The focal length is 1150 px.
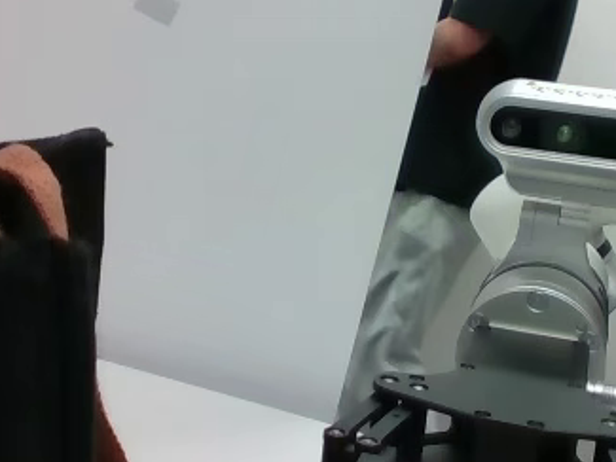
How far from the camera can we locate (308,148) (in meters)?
0.845

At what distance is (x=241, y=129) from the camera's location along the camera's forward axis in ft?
2.783

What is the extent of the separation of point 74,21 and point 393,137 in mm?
248

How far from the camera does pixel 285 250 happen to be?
0.859 meters

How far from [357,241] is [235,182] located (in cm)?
10.0

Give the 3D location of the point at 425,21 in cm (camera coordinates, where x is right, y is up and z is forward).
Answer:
(8.4, 15.0, 82.2)

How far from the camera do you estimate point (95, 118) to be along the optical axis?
0.859 meters

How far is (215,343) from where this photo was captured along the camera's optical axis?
2.872ft

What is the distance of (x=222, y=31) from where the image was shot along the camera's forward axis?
83.8 cm

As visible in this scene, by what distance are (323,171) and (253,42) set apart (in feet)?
0.350

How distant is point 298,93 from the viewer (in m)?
0.839

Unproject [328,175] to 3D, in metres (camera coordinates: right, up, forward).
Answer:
(0.015, 0.041, 0.846)

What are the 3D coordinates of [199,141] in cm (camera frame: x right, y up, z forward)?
(-8.0, 6.7, 85.3)

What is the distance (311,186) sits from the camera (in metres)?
0.849

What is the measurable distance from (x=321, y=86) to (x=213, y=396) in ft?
0.793

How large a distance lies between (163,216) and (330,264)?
0.425ft

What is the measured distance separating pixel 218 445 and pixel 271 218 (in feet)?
0.619

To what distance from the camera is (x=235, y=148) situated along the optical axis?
2.792 feet
